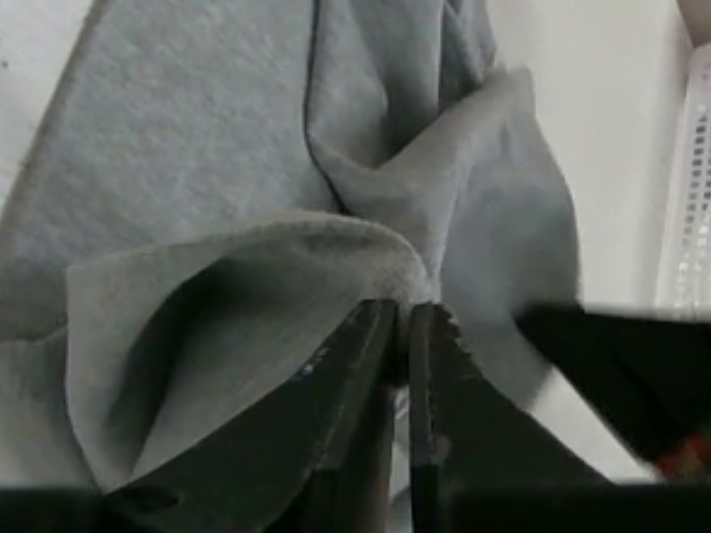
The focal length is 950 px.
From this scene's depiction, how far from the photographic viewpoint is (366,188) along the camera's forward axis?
0.336m

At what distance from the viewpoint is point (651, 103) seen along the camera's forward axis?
0.731m

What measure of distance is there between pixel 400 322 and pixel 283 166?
180 mm

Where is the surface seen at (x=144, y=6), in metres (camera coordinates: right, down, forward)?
(-0.058, -0.072, 0.265)

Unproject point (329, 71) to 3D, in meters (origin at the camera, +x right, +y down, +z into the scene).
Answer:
(-0.009, -0.069, 0.333)

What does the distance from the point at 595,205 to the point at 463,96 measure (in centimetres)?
25.6

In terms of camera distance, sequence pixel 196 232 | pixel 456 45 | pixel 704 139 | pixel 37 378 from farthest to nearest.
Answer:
pixel 704 139 > pixel 456 45 > pixel 196 232 > pixel 37 378

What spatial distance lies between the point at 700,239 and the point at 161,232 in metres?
0.590

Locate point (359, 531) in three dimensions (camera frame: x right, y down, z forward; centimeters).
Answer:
(0.1, 2.9, 10.5)

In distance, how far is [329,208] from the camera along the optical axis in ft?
1.122

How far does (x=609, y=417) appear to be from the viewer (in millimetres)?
384

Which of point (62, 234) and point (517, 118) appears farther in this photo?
point (517, 118)

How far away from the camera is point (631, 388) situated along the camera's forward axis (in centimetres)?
38.5

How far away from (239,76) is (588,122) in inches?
13.72

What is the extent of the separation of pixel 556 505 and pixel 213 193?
10.53 inches

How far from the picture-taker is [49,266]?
0.244 metres

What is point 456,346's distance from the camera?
12.0 centimetres

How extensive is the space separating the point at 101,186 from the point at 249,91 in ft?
0.227

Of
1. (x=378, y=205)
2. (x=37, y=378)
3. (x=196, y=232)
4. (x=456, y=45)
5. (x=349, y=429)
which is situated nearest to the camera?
(x=349, y=429)

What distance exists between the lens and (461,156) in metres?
0.353

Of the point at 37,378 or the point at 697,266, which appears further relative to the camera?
the point at 697,266

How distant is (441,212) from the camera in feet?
1.135

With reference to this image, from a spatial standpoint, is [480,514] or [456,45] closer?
[480,514]
